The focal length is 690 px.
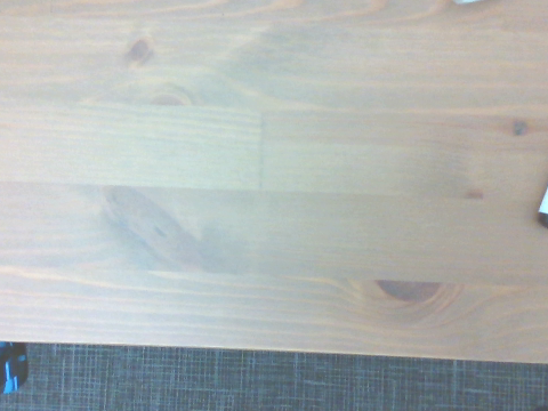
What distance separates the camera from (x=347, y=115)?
0.375 meters

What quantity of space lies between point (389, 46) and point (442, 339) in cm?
15.9

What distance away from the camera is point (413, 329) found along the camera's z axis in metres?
0.377

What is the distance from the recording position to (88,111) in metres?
0.372

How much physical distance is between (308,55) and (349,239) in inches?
4.02

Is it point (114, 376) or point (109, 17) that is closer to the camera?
point (109, 17)

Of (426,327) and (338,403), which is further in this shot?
(338,403)

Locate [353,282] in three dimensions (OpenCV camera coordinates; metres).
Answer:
(0.043, 0.041, 0.376)

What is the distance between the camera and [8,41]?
0.371 m

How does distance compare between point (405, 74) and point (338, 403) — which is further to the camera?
point (338, 403)

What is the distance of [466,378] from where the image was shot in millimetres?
1007

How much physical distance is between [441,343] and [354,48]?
16.4cm

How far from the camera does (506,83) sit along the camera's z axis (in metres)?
0.372

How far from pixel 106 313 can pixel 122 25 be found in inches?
6.16

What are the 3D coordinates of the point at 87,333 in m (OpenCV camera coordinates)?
(-0.100, 0.069, 0.372)

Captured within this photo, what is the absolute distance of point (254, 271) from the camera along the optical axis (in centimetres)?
37.4

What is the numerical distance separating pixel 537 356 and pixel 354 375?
64.4 centimetres

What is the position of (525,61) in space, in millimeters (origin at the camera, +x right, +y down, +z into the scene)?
(132, -76, 371)

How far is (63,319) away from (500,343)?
23.3cm

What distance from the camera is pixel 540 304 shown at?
1.242ft

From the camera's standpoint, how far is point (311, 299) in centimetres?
37.5
